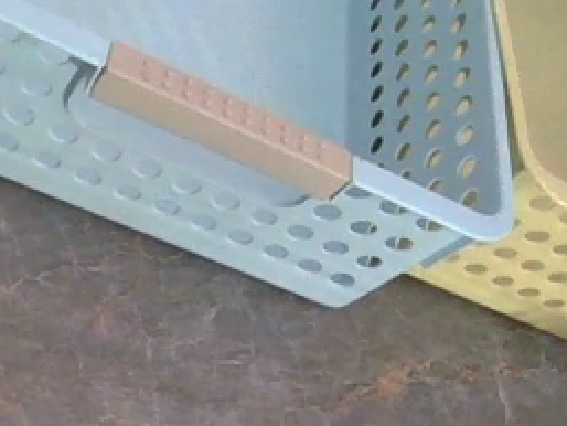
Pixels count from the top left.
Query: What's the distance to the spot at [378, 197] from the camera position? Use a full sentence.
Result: The z-distance from the camera to the spot at [378, 197] is 0.279 m.
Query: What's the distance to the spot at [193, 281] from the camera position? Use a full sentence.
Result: The z-distance from the camera to the spot at [193, 281] is 0.319 m.
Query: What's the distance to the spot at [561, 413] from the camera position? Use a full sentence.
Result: The z-distance from the camera to the spot at [561, 413] is 0.398 m.
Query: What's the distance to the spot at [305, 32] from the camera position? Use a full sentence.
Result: The z-distance from the camera to the spot at [305, 32] is 0.428 m.
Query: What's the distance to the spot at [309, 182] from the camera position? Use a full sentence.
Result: The z-distance from the camera to the spot at [309, 182] is 0.261 m.
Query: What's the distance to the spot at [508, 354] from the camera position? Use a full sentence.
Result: The z-distance from the camera to the spot at [508, 354] is 0.398 m.
